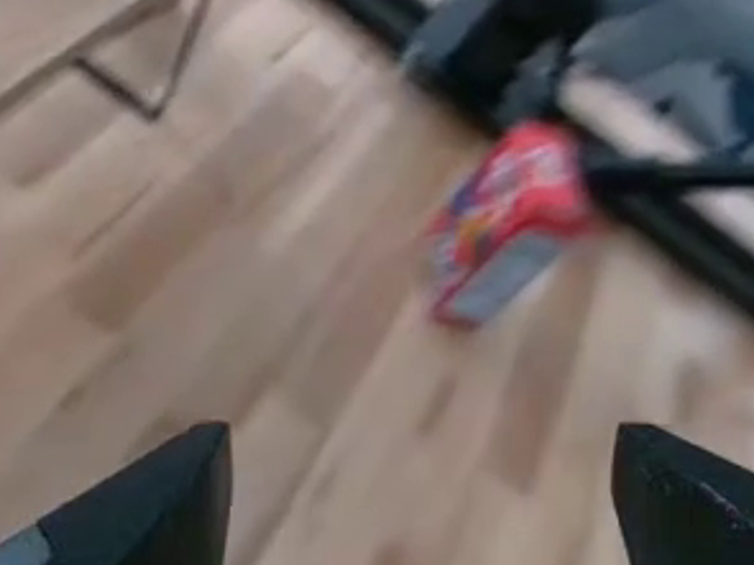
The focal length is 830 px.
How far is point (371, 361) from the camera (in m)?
0.528
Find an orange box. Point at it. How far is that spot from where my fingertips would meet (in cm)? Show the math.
Where the fingertips would meet: pixel (434, 463), depth ≈ 11.0 cm
Orange box: pixel (515, 213), depth ≈ 49.7 cm
Ahead = object depth − fingertip depth = 49.7 − 11.0 = 38.7 cm
Right of the fingertips ≈ 8.4 cm
Down from the fingertips ≈ -8.2 cm
Distance = √(ahead² + right² + down²) = √(38.7² + 8.4² + (-8.2)²) = 40.4 cm
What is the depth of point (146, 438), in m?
0.436
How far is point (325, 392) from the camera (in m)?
0.502
